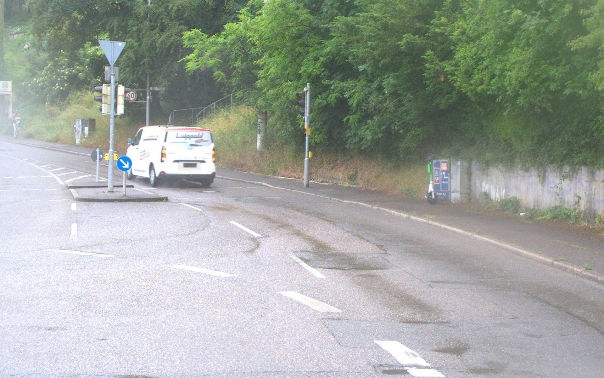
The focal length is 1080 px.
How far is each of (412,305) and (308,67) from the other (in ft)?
84.4

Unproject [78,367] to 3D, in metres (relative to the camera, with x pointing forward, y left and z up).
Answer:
(7.99, 1.65, -1.34)

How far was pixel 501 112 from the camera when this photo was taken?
82.6ft

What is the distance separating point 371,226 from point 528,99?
404cm

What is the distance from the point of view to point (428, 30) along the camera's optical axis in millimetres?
27214

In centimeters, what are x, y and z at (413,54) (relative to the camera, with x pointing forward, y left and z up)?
(2642, -278, 319)

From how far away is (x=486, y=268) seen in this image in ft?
50.7

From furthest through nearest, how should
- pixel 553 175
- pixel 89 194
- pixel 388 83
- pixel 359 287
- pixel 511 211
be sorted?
pixel 388 83
pixel 89 194
pixel 511 211
pixel 553 175
pixel 359 287

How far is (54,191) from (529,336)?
2361cm

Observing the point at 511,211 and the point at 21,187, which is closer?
the point at 511,211

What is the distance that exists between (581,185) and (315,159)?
18220 millimetres

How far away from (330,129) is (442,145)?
20.2 feet

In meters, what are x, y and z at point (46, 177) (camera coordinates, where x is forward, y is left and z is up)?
(37.01, 8.72, 0.26)

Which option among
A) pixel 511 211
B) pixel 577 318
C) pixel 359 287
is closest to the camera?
pixel 577 318

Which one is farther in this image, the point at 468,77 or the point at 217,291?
the point at 468,77

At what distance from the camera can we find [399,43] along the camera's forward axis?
1014 inches

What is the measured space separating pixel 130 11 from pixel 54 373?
4810cm

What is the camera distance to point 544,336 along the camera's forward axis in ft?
32.5

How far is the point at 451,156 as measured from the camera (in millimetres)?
31201

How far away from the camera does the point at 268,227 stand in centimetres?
2139

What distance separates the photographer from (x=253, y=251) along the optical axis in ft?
56.3

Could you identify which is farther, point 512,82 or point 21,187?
point 21,187

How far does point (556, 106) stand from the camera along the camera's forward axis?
66.5 feet
